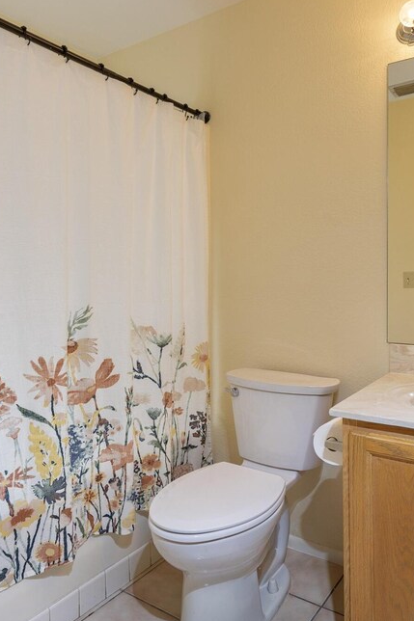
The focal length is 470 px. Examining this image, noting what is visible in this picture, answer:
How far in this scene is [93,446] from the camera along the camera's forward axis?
1653 mm

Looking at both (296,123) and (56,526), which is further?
(296,123)

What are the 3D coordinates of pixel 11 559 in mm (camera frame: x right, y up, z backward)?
(-568, -724, -1445)

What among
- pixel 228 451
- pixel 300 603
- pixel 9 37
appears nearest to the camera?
pixel 9 37

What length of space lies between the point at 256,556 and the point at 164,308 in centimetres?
94

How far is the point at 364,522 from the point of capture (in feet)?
4.08

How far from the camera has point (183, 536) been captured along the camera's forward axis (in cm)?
133

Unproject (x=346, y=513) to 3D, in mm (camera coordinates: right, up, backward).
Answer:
(382, -549, -1281)

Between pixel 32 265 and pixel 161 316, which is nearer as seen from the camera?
pixel 32 265

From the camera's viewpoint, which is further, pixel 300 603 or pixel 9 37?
pixel 300 603

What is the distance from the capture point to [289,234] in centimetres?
193

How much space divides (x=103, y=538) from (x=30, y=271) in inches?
40.7

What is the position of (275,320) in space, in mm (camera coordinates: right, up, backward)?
(297, -40, -2001)

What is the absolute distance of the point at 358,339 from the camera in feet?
5.82

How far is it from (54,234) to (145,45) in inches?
54.7

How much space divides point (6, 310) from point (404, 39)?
1.59 metres

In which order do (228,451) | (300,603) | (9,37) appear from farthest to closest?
1. (228,451)
2. (300,603)
3. (9,37)

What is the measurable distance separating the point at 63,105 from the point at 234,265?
96 centimetres

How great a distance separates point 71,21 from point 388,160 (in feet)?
5.27

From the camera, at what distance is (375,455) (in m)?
1.21

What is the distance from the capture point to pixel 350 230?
5.79 ft

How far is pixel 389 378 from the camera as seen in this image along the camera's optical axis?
1625 millimetres

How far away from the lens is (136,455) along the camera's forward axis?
1.81m
